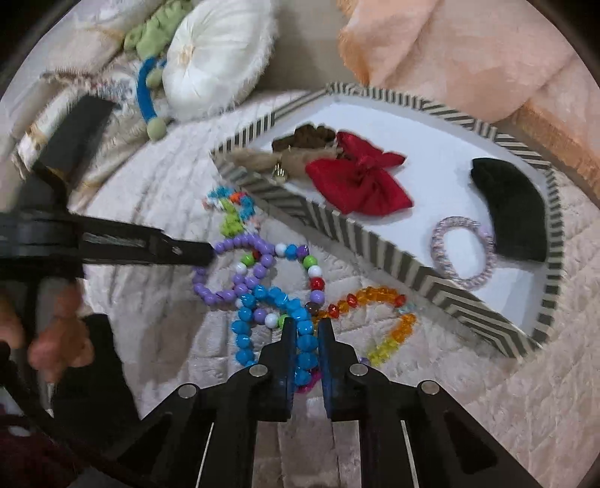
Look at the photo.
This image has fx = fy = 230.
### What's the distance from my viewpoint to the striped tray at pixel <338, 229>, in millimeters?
147 millimeters

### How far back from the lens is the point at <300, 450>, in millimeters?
102 millimeters

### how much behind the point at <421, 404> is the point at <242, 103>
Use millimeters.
351 millimeters

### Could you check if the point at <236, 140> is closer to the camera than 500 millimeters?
yes

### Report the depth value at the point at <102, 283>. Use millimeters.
226 millimeters

